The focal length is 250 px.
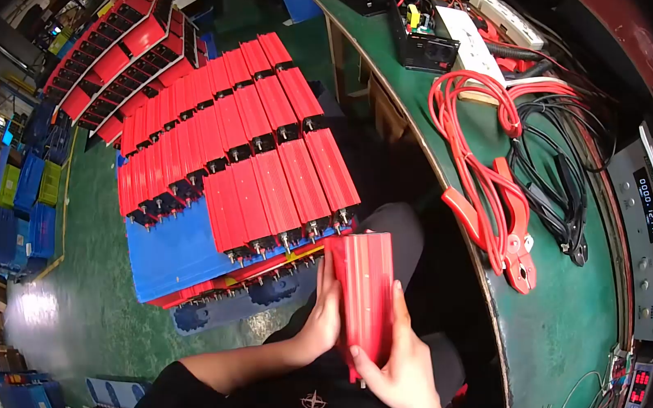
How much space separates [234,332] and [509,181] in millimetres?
1181

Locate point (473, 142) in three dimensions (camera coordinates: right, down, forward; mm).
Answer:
(249, -108, 365)

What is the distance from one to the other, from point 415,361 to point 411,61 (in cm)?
48.7

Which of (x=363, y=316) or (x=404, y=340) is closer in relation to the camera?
(x=404, y=340)

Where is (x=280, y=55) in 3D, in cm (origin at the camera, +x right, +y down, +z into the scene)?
(-13.6, -46.0, 67.2)

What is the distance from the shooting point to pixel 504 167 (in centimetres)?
31.5

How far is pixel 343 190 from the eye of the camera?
540 mm

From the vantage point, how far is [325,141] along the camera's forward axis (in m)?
0.58

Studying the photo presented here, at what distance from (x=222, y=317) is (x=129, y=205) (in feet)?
2.14

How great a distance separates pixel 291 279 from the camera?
3.496ft

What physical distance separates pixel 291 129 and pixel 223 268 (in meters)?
0.43

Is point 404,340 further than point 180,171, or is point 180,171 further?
point 180,171

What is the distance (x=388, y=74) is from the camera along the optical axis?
42.2cm

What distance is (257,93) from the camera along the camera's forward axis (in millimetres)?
642

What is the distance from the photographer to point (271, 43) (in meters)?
0.69

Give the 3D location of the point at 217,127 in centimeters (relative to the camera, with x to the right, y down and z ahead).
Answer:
(-29.8, -21.7, 62.7)

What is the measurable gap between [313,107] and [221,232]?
0.38 meters

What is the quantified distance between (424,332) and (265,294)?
0.72 metres

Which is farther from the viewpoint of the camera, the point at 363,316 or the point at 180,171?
the point at 180,171

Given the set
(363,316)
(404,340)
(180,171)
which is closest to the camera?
(404,340)

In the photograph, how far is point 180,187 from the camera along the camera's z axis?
0.63m

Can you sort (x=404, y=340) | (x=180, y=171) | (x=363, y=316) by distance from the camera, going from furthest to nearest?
(x=180, y=171) > (x=363, y=316) > (x=404, y=340)

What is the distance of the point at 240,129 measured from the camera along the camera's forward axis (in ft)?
2.02
